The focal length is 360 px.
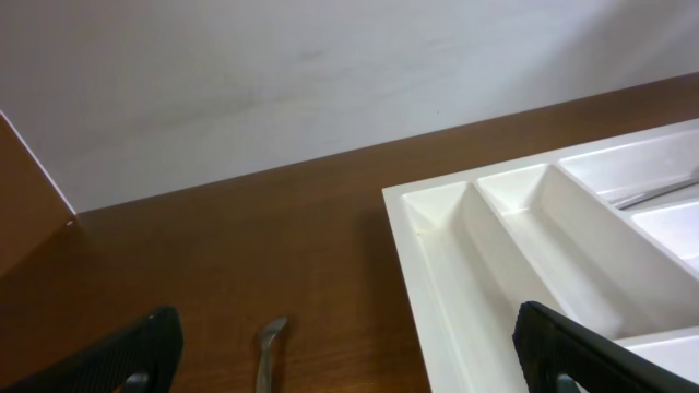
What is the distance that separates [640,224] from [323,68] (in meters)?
0.448

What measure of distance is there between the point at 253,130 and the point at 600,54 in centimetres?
56.8

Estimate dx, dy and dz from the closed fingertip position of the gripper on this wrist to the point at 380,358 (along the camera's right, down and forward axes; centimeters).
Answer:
(2.4, 9.0, 17.6)

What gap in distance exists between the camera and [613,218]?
27.6cm

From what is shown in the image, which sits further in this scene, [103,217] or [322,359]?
[103,217]

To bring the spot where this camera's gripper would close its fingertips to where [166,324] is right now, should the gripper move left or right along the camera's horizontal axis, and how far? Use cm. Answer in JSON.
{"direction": "left", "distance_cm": 4.6}

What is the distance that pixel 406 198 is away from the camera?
0.371 m

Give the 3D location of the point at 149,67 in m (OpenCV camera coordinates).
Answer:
(-0.310, -0.200, 0.540)

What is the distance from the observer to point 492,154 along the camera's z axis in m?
0.496

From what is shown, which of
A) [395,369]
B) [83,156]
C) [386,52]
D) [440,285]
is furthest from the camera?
[83,156]

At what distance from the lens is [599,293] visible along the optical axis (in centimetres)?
27.6

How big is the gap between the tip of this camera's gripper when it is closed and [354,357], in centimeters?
20.4

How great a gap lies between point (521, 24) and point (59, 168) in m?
0.798

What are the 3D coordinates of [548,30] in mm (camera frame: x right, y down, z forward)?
(303, -257, 538)

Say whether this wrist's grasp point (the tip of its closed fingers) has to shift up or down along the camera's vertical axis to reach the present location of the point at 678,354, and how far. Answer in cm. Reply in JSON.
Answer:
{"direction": "down", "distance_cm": 5.0}

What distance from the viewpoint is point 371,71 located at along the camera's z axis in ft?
1.836

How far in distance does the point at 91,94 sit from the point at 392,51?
1.575 feet

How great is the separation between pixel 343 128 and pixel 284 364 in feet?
1.327

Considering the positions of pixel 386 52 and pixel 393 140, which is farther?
pixel 393 140

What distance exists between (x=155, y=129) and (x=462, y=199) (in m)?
0.502

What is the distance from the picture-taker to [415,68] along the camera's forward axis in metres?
0.560

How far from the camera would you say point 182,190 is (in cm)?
64.0

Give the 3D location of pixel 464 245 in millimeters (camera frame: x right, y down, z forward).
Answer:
(115, 48, 358)

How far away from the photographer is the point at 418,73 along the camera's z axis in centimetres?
56.3

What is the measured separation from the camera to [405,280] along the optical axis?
0.267 m

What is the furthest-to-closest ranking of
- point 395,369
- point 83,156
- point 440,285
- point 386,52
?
point 83,156 > point 386,52 > point 440,285 > point 395,369

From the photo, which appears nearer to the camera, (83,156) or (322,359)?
(322,359)
